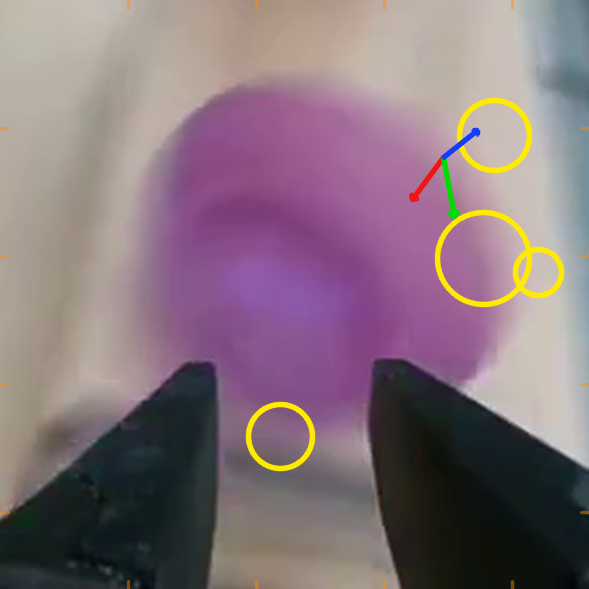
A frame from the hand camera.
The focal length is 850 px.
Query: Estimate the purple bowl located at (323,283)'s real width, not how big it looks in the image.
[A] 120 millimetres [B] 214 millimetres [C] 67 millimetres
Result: [A]
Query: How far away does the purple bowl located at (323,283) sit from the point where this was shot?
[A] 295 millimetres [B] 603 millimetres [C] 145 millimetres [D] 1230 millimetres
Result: [A]
